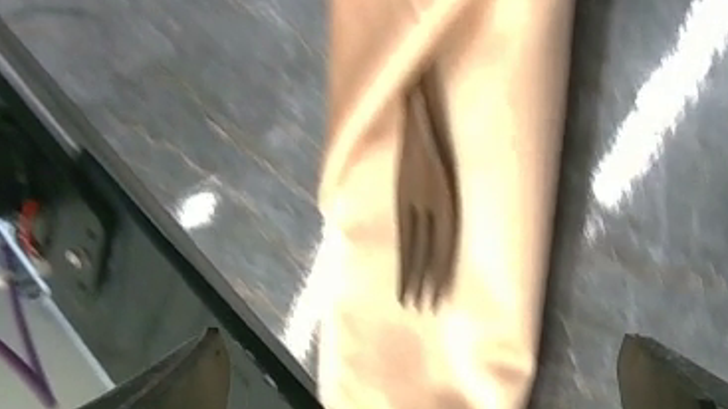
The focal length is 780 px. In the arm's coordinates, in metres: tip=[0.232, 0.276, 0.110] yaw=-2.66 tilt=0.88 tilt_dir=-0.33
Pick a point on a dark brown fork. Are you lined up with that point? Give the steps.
Dark brown fork: at (425, 171)
Going straight down, the gripper lands at: (646, 247)
Error right in the picture ~ -0.069 m
Error up in the picture ~ 0.017 m
Picture right, in the arm's axes = (cos(yaw), sin(yaw)) = (cos(-2.66), sin(-2.66)) = (-0.886, -0.463)
Picture up, in the arm's axes = (-sin(yaw), cos(yaw)) = (0.463, -0.886)
Move = error right * picture right + error up * picture up = -0.069 * (-0.886, -0.463) + 0.017 * (0.463, -0.886) = (0.069, 0.017) m
New position = tip + move = (0.232, 0.276) + (0.069, 0.017) = (0.301, 0.293) m
Distance to move = sqrt(0.069**2 + 0.017**2) = 0.071 m
Lined up (within 0.02 m)? 0.071 >= 0.02, so no
